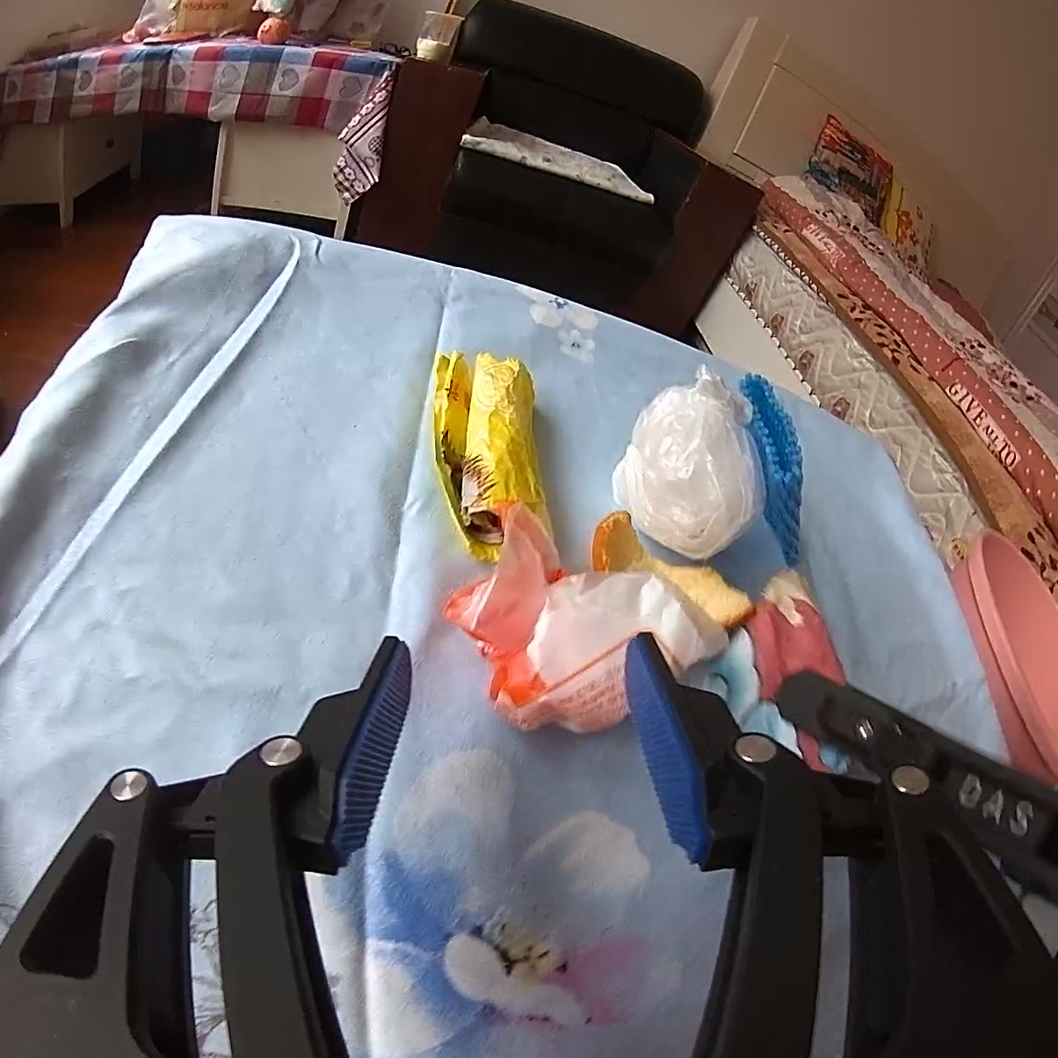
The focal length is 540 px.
(1) Not the length, the width: how wide is the white plastic bag at (689, 484)?
Solution: Approx. 2.3 in
